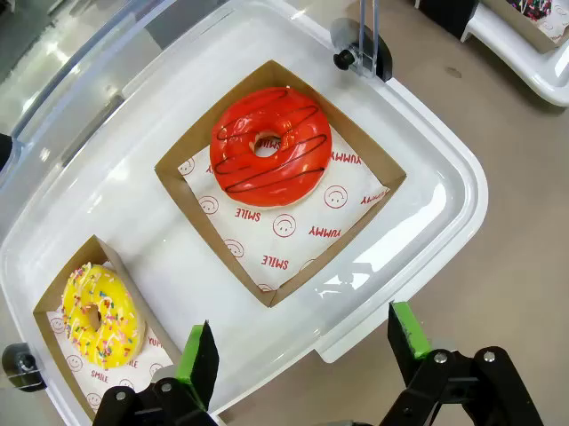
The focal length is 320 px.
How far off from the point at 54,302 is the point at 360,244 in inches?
11.57

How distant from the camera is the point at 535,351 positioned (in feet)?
0.651

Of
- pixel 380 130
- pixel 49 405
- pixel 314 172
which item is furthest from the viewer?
pixel 49 405

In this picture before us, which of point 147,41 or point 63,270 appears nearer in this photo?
point 63,270

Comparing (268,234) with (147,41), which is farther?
(147,41)

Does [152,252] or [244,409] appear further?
[152,252]

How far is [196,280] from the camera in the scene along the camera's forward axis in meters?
0.251

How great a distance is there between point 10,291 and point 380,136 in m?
0.429

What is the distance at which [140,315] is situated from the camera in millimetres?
233

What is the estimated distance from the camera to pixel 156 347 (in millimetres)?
242

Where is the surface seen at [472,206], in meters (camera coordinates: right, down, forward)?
(0.136, -0.008, 0.205)

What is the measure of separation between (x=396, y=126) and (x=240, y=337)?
206 millimetres

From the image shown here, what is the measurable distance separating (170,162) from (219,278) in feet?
0.338

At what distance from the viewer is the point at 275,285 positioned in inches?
9.45

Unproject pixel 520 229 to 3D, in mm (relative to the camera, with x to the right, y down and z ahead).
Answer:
(196, 10, 217)

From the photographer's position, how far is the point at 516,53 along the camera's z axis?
216mm

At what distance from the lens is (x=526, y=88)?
0.230 m

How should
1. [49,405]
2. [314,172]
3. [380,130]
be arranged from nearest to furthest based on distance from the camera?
[314,172] → [380,130] → [49,405]

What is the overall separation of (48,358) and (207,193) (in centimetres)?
25.7

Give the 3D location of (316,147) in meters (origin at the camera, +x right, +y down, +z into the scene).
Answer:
(0.023, -0.048, 0.218)

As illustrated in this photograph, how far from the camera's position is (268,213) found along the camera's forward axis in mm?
249

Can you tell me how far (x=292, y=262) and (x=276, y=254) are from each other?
14 mm

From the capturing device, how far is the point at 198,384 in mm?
103
